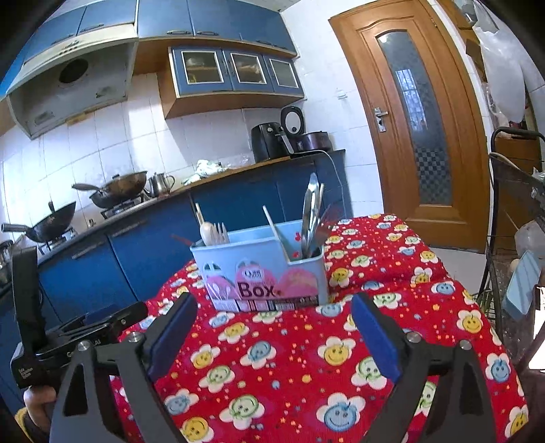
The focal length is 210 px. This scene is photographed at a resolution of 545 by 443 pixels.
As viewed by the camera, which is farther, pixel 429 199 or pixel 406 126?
pixel 429 199

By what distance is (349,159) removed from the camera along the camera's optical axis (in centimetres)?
149.8

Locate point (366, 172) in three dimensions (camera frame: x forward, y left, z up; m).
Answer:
(1.447, -0.715, 0.497)

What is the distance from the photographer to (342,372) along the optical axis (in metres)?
0.16

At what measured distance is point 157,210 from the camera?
71.8 centimetres

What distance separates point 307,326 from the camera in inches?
9.32

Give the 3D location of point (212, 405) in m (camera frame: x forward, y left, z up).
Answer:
(0.152, 0.061, -0.168)

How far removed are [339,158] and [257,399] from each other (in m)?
1.64

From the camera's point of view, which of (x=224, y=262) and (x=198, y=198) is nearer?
(x=224, y=262)

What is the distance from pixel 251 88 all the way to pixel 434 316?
1.49 meters

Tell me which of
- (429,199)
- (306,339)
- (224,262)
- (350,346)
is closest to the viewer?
(350,346)

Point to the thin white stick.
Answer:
(269, 218)

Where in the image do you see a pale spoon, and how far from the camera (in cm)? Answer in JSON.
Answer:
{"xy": [207, 232], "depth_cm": 32.8}

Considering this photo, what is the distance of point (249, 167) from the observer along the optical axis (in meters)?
0.94

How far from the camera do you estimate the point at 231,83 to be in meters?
1.05

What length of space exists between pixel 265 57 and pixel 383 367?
1819 millimetres

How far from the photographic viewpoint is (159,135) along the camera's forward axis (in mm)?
1091

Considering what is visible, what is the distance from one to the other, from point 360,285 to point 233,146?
4.733ft

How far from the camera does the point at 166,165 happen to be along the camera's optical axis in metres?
1.15
